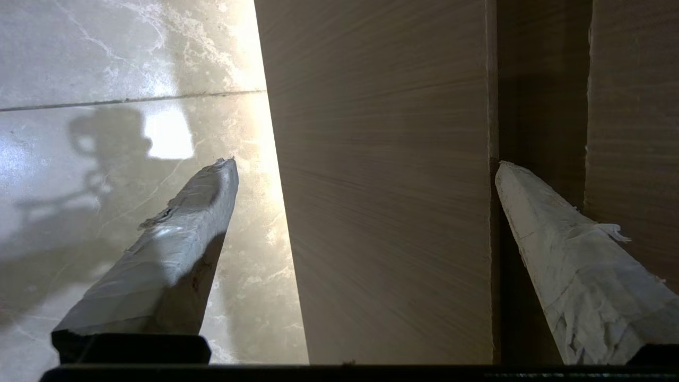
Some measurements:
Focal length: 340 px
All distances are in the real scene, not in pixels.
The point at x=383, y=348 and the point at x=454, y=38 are 0.187 metres apart.
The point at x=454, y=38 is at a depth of 0.133 metres.
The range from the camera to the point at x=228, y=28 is 0.472 metres.
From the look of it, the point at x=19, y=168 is 0.382 metres from the camera.
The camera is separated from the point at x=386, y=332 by 0.214 metres.
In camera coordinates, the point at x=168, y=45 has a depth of 0.442 metres.
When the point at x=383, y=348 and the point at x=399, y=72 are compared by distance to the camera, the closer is the point at x=399, y=72.
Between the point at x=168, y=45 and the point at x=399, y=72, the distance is 0.403 metres.
